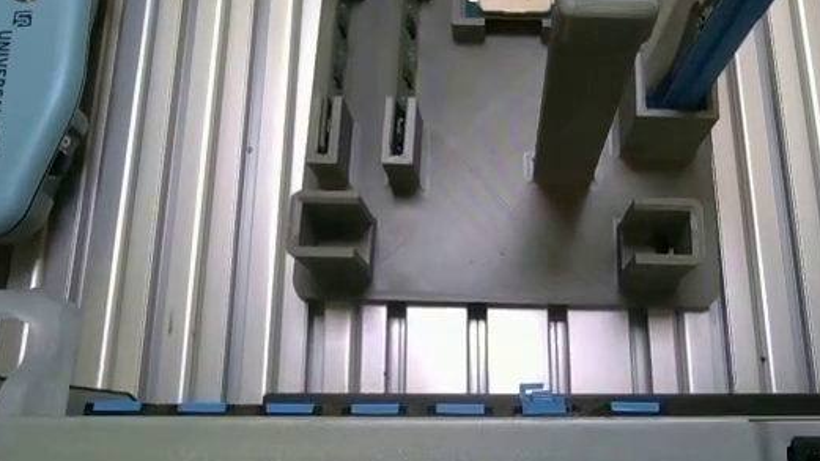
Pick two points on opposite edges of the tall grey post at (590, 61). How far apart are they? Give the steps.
Physical size ≈ 2.8 cm
Edges: (548, 56), (631, 67)
Size in the image = √((631 - 548)² + (67 - 56)²) = 84 px
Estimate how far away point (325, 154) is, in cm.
29.4
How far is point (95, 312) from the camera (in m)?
0.305
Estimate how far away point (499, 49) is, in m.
0.330
